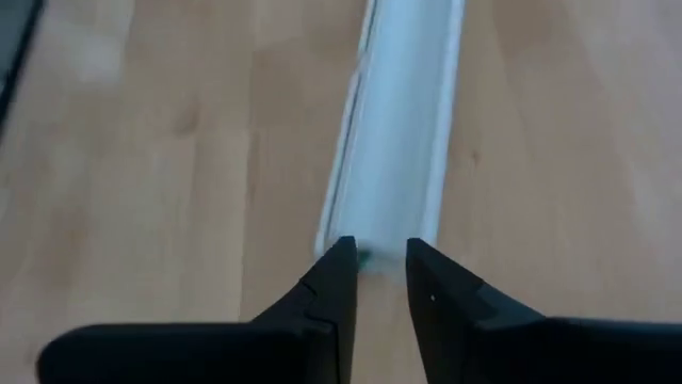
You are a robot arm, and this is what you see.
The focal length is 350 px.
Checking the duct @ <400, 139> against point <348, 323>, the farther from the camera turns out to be the duct @ <400, 139>.
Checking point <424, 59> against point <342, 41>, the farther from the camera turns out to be point <342, 41>.
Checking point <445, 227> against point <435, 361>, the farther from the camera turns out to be point <445, 227>.
